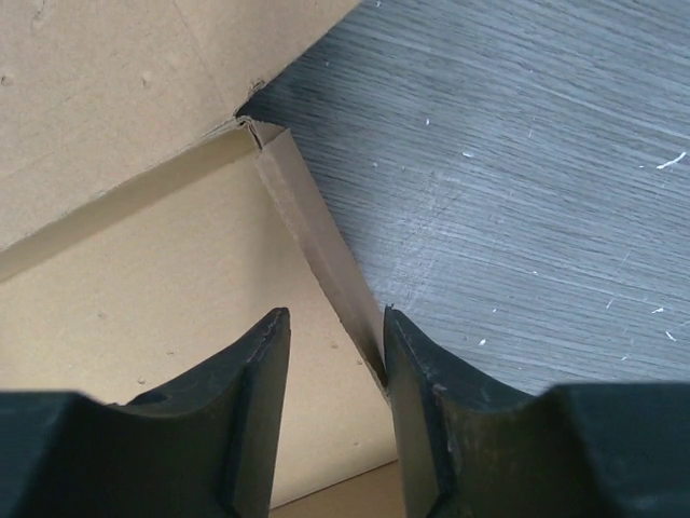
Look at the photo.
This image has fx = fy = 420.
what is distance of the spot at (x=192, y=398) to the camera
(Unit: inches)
2.9 inches
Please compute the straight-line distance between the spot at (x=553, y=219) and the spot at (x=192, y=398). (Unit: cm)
16.9 centimetres
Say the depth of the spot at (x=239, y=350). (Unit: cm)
10.3 centimetres
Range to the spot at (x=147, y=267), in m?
0.182 metres
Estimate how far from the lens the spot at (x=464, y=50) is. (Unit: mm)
159 millimetres
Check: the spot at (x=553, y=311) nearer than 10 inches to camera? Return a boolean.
true
